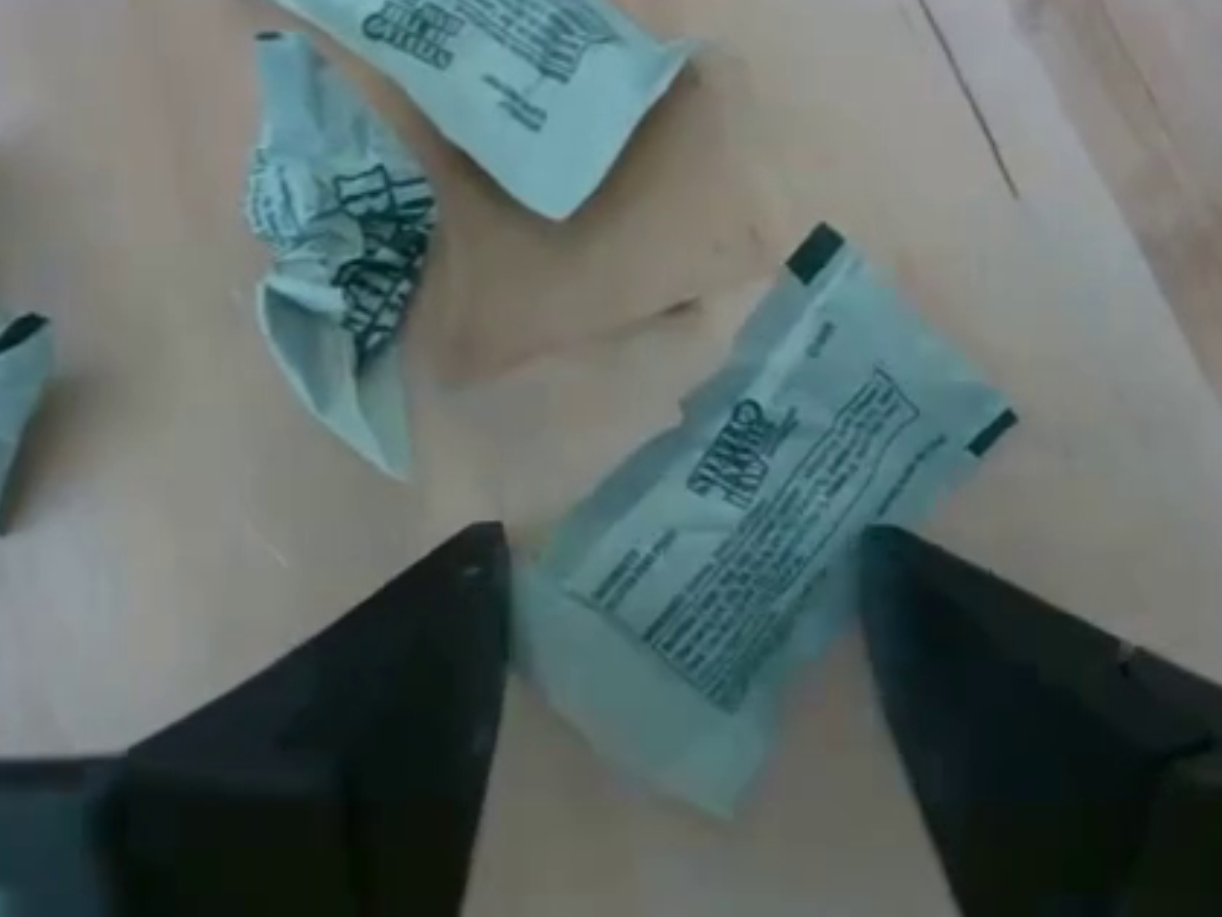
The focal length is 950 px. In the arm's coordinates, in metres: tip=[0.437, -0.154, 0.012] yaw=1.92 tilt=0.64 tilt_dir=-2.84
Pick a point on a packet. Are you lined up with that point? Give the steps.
Packet: at (688, 586)
Where the gripper would land if lowered vertically: (688, 566)
Error right in the image ≈ -0.001 m
Error up in the image ≈ -0.003 m
Image right, in the arm's axes = (cos(yaw), sin(yaw)) = (cos(1.92), sin(1.92)) = (-0.342, 0.940)
Image up, in the arm's axes = (-sin(yaw), cos(yaw)) = (-0.940, -0.342)
Move = error right × image right + error up × image up = -0.001 × (-0.342, 0.940) + (-0.003) × (-0.940, -0.342) = (0.003, 0.000) m
Target = tip + move = (0.437, -0.154) + (0.003, 0.000) = (0.440, -0.154) m
Length of the move = √(0.003² + 0.000²) = 0.003 m
Lined up (within 0.02 m)? 0.003 < 0.02, so yes
